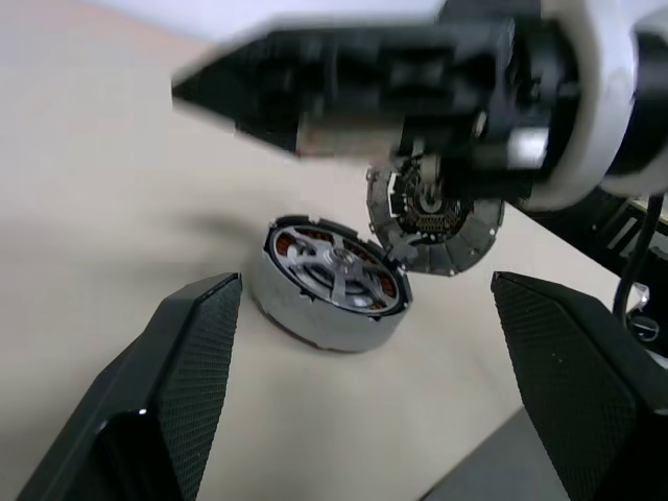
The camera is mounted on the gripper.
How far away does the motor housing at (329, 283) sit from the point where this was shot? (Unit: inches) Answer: Roughly 8.5 in.
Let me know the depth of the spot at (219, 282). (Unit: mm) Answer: Roughly 93 mm.
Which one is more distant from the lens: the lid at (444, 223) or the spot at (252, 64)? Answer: The lid at (444, 223).
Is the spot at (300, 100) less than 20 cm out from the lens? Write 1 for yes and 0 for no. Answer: 1
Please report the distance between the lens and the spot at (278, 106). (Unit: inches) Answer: Roughly 4.0 in.
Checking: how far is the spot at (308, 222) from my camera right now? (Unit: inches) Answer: Roughly 10.0 in.
